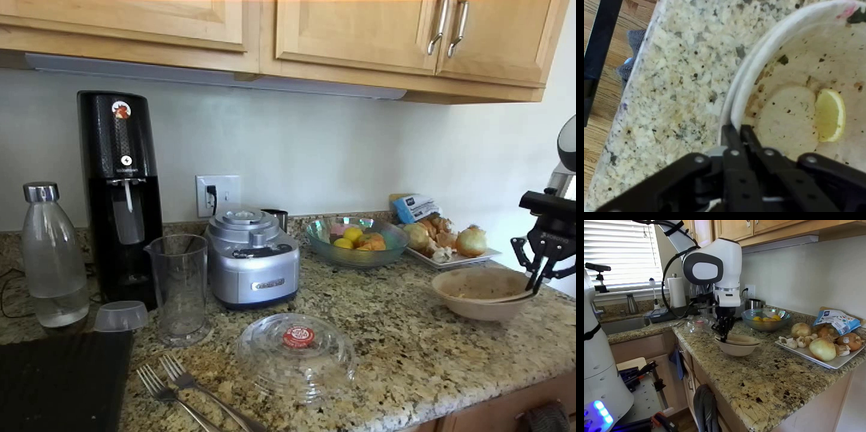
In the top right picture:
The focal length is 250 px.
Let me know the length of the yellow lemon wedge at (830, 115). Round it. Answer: 5 centimetres.
